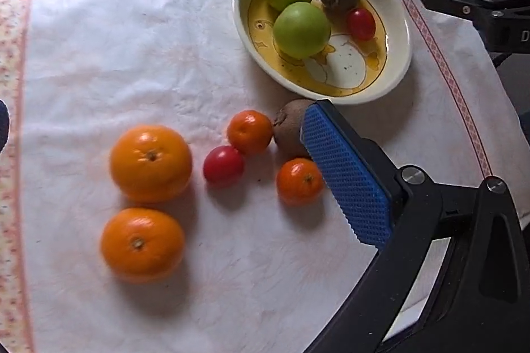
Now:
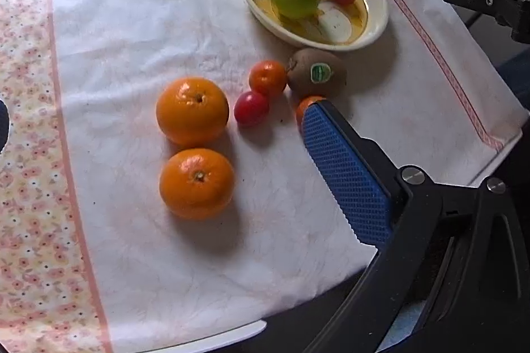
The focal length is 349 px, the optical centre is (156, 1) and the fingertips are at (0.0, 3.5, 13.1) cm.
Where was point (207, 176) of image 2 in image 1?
[147, 246]
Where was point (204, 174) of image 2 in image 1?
[143, 242]
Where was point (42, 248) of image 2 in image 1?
out of view
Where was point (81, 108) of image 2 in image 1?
[39, 140]
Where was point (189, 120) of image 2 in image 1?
[140, 178]
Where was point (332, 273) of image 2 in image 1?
out of view
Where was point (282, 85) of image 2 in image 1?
[266, 140]
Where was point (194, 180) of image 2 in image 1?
[131, 247]
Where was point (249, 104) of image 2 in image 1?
[221, 161]
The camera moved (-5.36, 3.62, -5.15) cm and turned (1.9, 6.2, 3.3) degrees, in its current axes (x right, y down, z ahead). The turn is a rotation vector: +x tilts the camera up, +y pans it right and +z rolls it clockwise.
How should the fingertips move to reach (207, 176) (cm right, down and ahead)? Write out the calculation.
Same point in image 1: (147, 246)
Lens distortion: too large to triangulate
Estimated depth ≈ 22.9 cm
Right of the camera ≈ 3.7 cm
Down from the camera ≈ 12.9 cm
From the fingertips = (right, down, depth) − fingertips = (3.7, 12.9, 22.9) − (0.0, 3.5, 13.1) = (3.7, 9.4, 9.8) cm
Between the fingers? no
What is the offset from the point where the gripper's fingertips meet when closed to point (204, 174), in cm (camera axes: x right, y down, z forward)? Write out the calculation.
Same point in image 1: (143, 242)
Lens distortion: too large to triangulate
Estimated depth ≈ 23.0 cm
Right of the camera ≈ 3.5 cm
Down from the camera ≈ 12.7 cm
From the fingertips = (right, down, depth) − fingertips = (3.5, 12.7, 23.0) − (0.0, 3.5, 13.1) = (3.5, 9.2, 9.9) cm
Between the fingers? no
